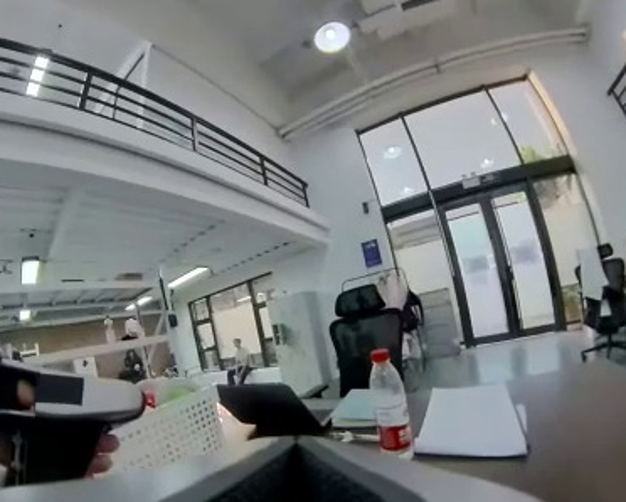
<question>Could you estimate how far the spot at pixel (216, 85) is from the camera?
(a) 3.6 m
(b) 6.0 m</question>
<answer>(a) 3.6 m</answer>
<question>Could you estimate how far the spot at pixel (367, 305) is from the camera?
(a) 2.6 m
(b) 4.4 m
(c) 1.5 m</question>
<answer>(c) 1.5 m</answer>
<question>Could you estimate how far the spot at pixel (350, 95) is from the camera?
(a) 2.0 m
(b) 4.3 m</question>
<answer>(b) 4.3 m</answer>
<question>Could you estimate how far the spot at pixel (537, 329) is from the camera?
(a) 11.0 m
(b) 5.8 m
(c) 3.1 m</question>
<answer>(c) 3.1 m</answer>
<question>Could you estimate how far the spot at pixel (157, 248) is from the camera?
(a) 1.9 m
(b) 3.4 m</question>
<answer>(b) 3.4 m</answer>
<question>Could you estimate how far the spot at pixel (480, 226) is from the camera?
(a) 2.0 m
(b) 3.8 m
(c) 7.1 m
(d) 1.1 m</question>
<answer>(b) 3.8 m</answer>
<question>distance from camera to the spot at pixel (451, 122)?
(a) 4.1 m
(b) 1.3 m
(c) 2.3 m</question>
<answer>(a) 4.1 m</answer>
<question>Tell me the distance between the spot at pixel (451, 122) and the spot at pixel (367, 305).
(a) 8.1 m
(b) 15.4 m
(c) 4.3 m
(d) 29.3 m</question>
<answer>(c) 4.3 m</answer>
